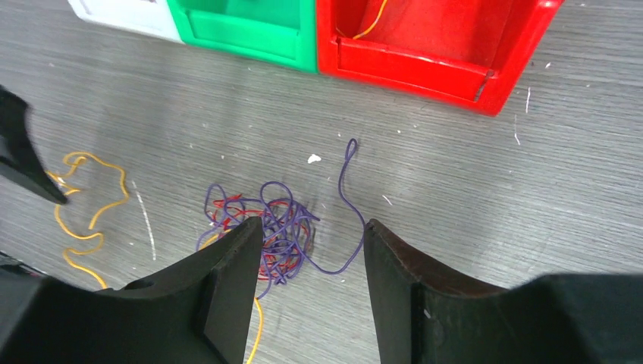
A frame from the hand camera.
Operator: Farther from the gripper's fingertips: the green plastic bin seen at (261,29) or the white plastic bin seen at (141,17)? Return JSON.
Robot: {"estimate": "white plastic bin"}
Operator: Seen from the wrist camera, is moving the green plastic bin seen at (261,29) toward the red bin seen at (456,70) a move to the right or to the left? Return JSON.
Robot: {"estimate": "right"}
